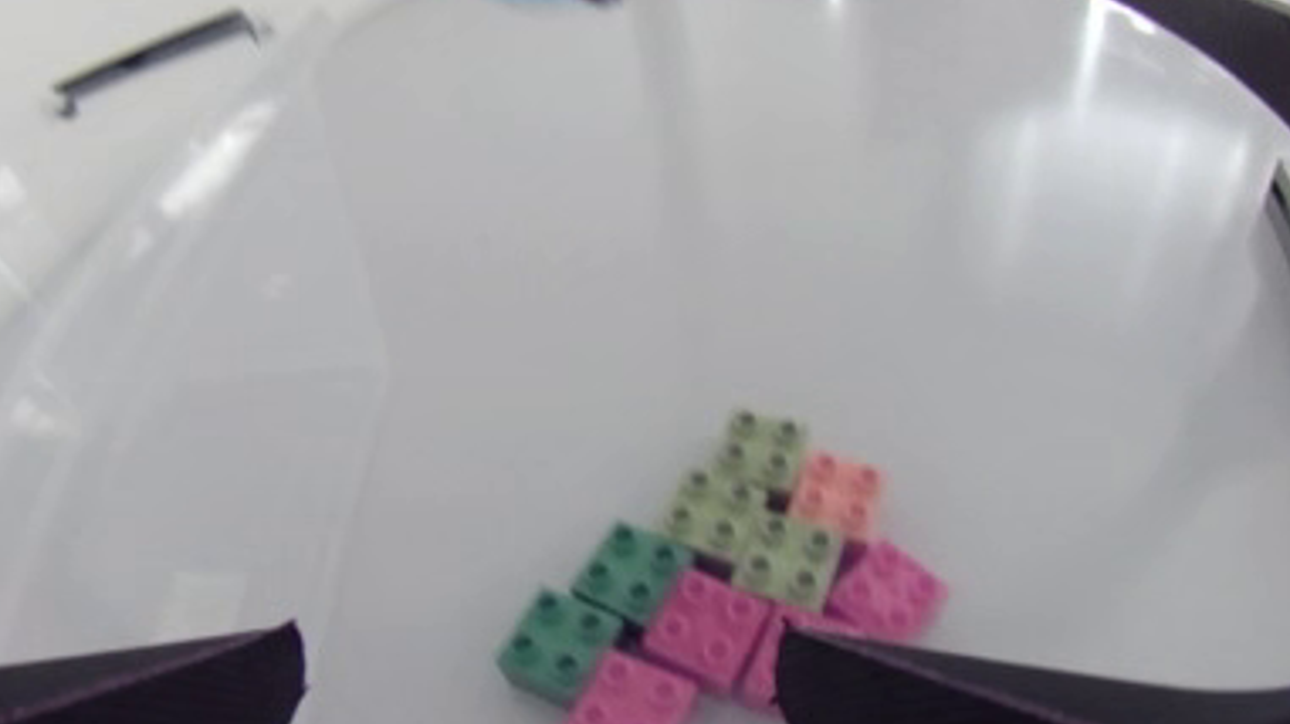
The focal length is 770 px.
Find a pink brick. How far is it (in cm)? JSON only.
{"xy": [624, 722], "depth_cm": 22.1}
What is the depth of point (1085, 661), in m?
0.211
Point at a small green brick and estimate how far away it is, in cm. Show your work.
Position in the image: (631, 570)
Opposite edges: (606, 608), (658, 537)
Size in the image = sqrt((658 - 606)^2 + (608 - 537)^2) = 88 px
Physical size: about 3.0 cm
Distance from the camera = focal length * physical size / size in the image = 770 * 3.0 / 88 = 26.2 cm
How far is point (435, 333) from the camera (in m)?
0.382
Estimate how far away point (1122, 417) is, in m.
0.266
